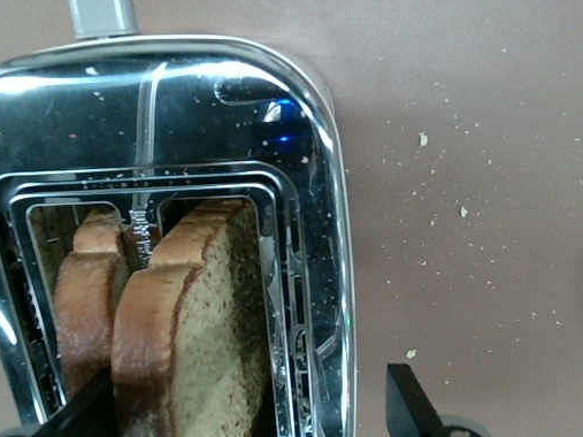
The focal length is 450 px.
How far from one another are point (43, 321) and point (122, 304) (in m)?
0.069

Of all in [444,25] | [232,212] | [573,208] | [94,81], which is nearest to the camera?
[94,81]

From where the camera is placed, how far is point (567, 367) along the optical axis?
0.382 meters

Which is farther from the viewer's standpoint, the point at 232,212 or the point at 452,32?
the point at 452,32

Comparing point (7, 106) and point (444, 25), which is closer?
point (7, 106)

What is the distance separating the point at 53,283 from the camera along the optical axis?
176 millimetres

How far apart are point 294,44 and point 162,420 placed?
0.839 feet

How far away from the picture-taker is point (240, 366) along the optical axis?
18.0 cm

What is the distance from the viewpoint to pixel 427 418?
0.118 meters

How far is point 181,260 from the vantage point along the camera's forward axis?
0.493 feet

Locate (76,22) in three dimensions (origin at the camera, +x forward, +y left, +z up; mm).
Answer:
(183, 91, 83)

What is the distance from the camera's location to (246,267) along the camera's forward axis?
17.8cm

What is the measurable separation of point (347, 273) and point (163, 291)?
6.9 centimetres

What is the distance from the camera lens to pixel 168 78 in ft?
0.472

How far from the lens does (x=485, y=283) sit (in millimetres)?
361

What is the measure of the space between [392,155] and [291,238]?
192mm

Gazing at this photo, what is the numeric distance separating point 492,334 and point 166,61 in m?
0.346

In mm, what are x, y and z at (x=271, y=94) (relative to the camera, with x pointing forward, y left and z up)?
(145, 6, 40)

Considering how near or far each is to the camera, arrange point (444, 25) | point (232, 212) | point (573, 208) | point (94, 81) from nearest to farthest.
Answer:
point (94, 81) → point (232, 212) → point (444, 25) → point (573, 208)

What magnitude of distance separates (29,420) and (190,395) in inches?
4.09

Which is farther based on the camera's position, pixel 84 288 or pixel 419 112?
pixel 419 112

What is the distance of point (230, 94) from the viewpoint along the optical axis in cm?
14.4

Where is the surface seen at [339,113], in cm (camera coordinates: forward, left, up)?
(32.2, -3.5, 7.7)
